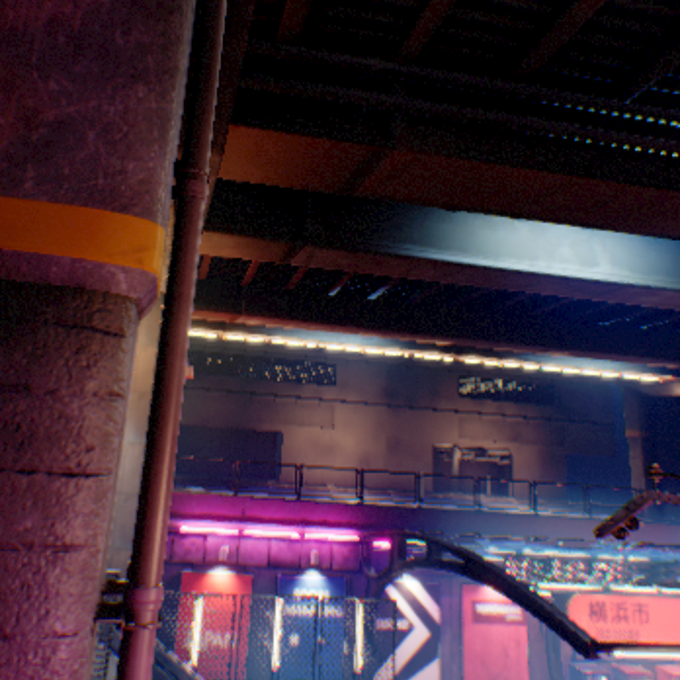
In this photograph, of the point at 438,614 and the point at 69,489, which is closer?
the point at 69,489

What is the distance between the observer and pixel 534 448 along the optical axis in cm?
5171

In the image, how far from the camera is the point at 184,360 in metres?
4.15

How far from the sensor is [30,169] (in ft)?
11.4

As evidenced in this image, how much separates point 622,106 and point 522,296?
15940 millimetres

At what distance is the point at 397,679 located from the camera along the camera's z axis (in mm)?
25624

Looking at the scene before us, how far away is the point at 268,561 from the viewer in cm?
2480

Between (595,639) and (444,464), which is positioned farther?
(444,464)

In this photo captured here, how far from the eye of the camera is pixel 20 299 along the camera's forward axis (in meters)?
3.45

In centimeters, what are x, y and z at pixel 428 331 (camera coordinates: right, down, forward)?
(355, -57, 2686)

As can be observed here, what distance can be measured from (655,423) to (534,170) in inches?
1419

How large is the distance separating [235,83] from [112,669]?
14.0 metres

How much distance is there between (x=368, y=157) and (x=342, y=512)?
749 inches

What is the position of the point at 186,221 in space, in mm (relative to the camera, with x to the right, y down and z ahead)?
(-1079, -833, 4199)

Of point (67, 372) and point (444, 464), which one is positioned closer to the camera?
point (67, 372)

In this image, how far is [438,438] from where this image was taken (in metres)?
49.6

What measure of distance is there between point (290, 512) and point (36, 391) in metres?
22.6

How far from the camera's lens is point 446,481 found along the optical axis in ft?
170

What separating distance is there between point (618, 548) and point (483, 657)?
291 inches

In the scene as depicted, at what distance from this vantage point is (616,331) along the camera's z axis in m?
29.4

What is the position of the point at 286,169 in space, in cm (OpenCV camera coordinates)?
(-88, -277, 970)

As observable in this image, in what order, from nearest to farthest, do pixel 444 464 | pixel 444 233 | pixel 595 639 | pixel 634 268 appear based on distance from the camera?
1. pixel 595 639
2. pixel 444 233
3. pixel 634 268
4. pixel 444 464

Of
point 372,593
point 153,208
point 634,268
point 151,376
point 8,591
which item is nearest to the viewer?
point 8,591
